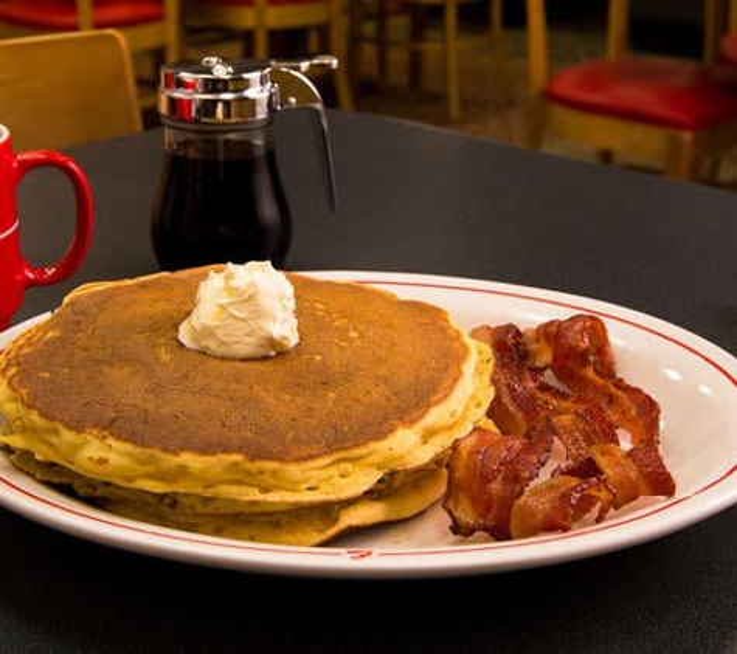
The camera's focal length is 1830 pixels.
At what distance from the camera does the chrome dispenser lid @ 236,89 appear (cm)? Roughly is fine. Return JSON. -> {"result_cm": 102}
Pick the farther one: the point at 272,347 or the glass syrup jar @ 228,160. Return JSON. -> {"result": "glass syrup jar @ 228,160"}
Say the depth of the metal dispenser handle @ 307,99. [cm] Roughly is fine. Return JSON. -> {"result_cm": 106}
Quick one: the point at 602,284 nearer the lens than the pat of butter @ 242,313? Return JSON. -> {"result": false}
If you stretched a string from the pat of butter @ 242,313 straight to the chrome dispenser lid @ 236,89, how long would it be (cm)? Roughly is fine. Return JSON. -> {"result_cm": 23}
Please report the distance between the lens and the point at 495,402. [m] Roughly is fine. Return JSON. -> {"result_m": 0.89}
